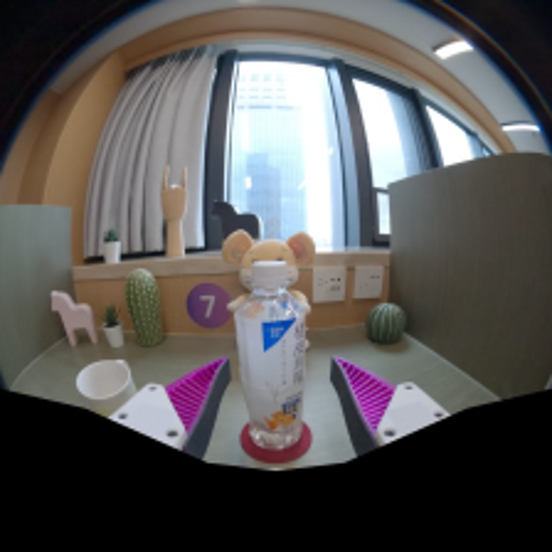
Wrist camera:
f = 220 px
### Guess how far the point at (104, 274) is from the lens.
46.8 cm

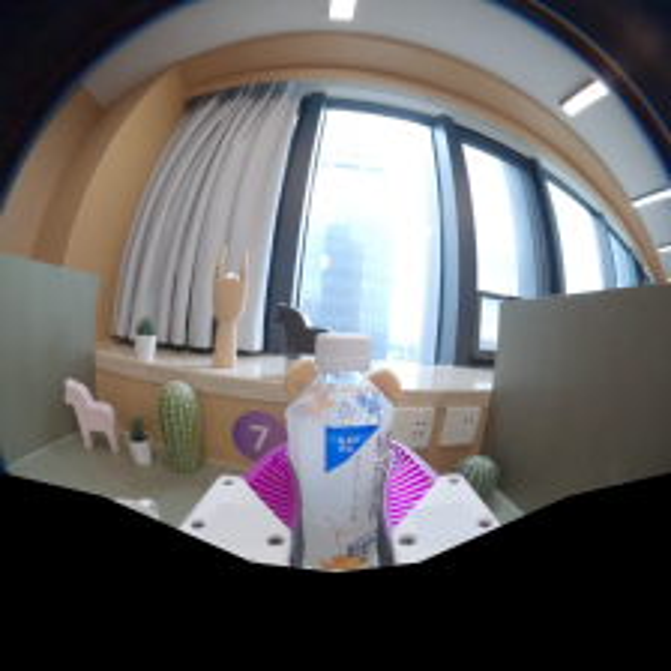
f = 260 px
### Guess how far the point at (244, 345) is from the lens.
80.1 cm

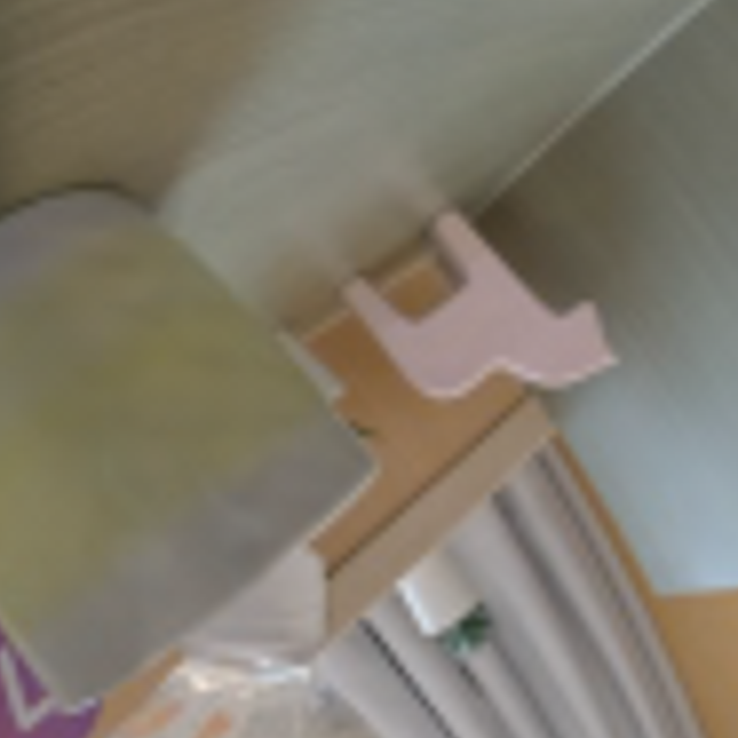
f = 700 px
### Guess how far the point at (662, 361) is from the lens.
51.5 cm

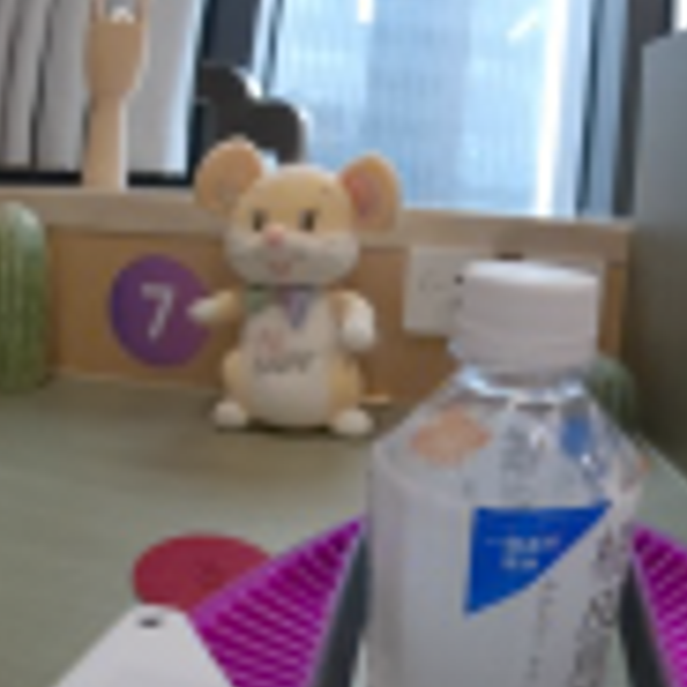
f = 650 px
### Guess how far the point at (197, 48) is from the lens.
107.3 cm

